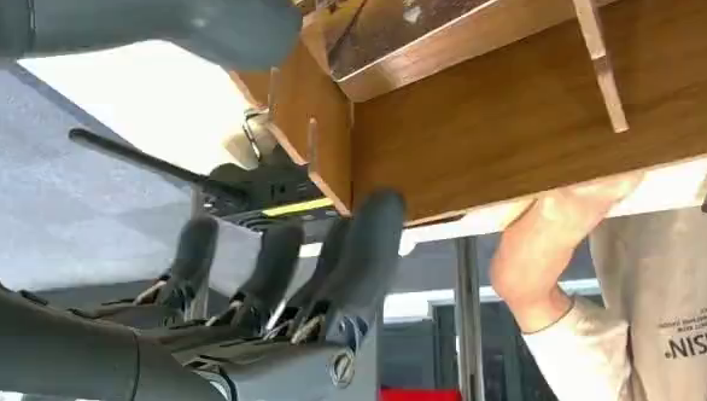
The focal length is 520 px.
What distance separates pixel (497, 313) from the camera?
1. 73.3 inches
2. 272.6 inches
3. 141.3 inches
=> 3
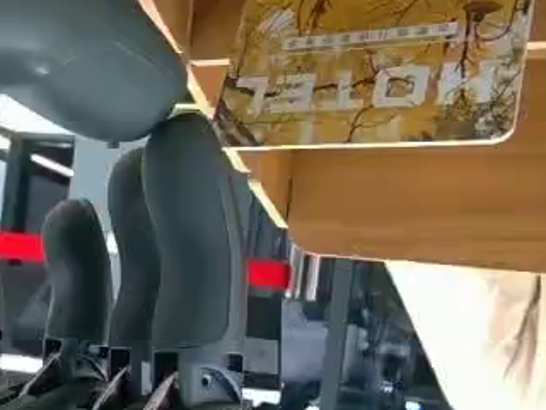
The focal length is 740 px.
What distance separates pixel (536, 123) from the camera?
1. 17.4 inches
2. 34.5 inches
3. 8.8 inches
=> 3
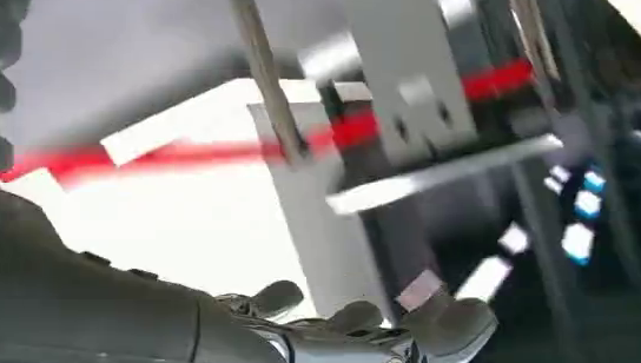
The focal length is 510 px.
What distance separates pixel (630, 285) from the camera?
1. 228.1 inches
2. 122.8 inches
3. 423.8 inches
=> 2
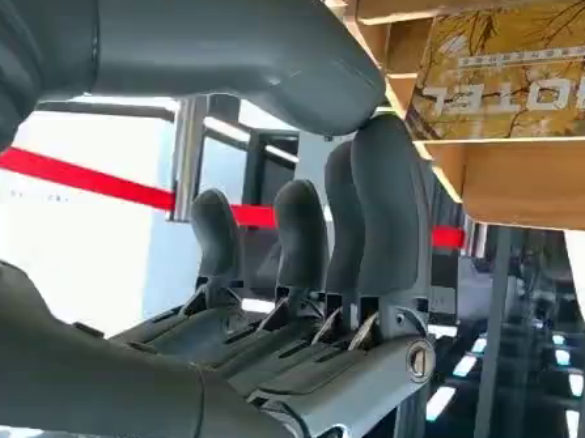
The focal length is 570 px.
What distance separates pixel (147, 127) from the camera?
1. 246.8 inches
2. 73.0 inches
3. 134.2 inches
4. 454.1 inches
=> 3
